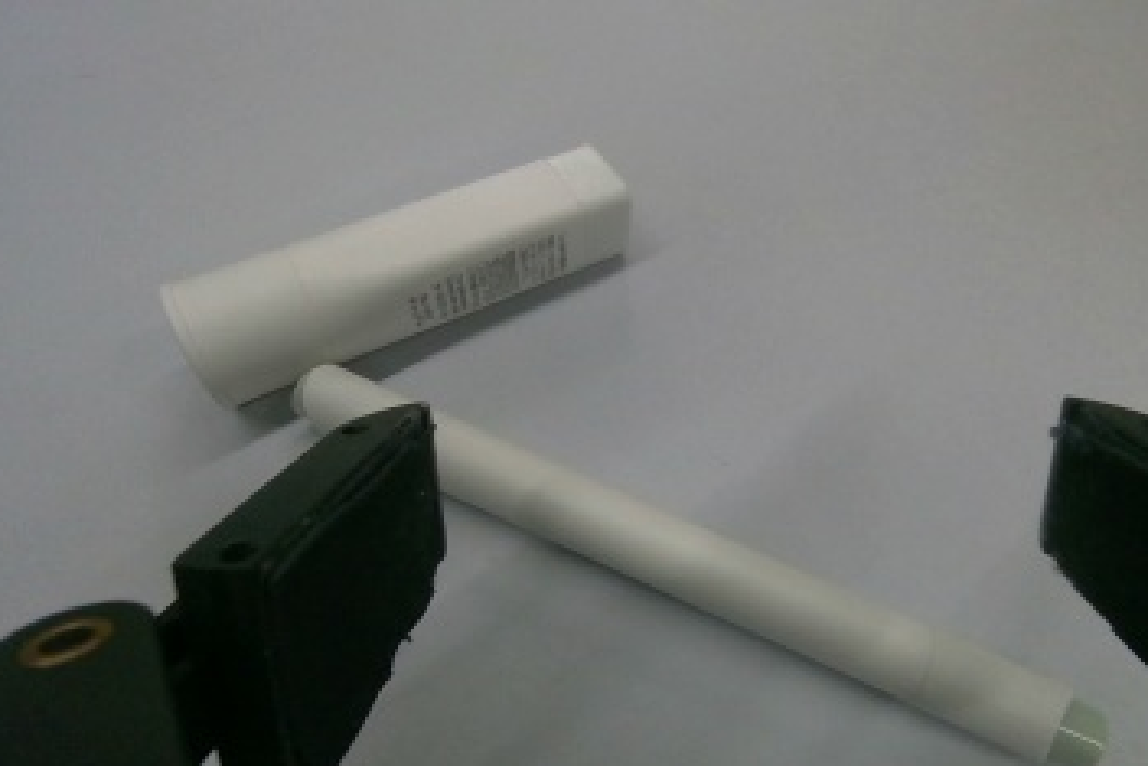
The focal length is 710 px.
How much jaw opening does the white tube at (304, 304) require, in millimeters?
23 mm

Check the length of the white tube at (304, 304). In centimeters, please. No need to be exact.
9 cm

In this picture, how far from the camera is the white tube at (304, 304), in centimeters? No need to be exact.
13 cm

